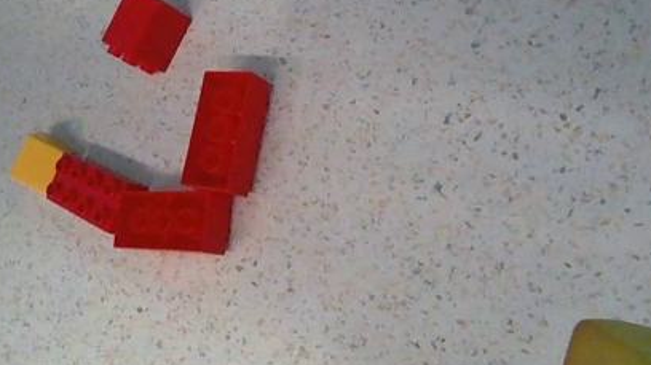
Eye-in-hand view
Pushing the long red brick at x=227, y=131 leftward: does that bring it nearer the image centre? no
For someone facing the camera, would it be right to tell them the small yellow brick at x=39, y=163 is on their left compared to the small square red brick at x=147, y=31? no
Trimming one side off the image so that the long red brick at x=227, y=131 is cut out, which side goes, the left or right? left
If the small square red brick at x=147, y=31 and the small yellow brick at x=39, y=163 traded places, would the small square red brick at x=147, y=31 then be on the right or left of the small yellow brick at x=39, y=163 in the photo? left
